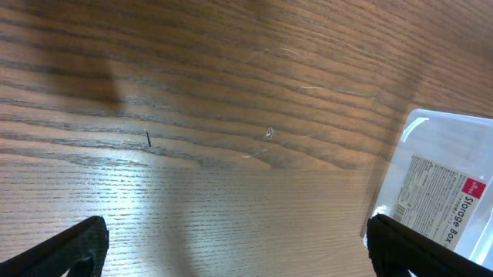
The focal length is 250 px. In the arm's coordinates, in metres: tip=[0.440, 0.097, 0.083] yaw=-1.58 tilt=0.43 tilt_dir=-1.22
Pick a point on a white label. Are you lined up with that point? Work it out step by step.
White label: pixel (441, 193)
Where the gripper would land: (194, 149)
Error right in the picture ≈ 0.186 m
Error up in the picture ≈ -0.042 m
Picture right, in the arm's axes = (cos(yaw), sin(yaw)) = (cos(-1.58), sin(-1.58)) = (-0.009, -1.000)
Picture up, in the arm's axes = (-sin(yaw), cos(yaw)) = (1.000, -0.009)
Move = error right * picture right + error up * picture up = 0.186 * (-0.009, -1.000) + (-0.042) * (1.000, -0.009) = (-0.044, -0.186) m
Goal = tip + move = (0.440, 0.097) + (-0.044, -0.186) = (0.396, -0.089) m
Distance to move = sqrt((-0.044)^2 + (-0.186)^2) = 0.191 m
Lined up (within 0.02 m)? 0.191 >= 0.02, so no
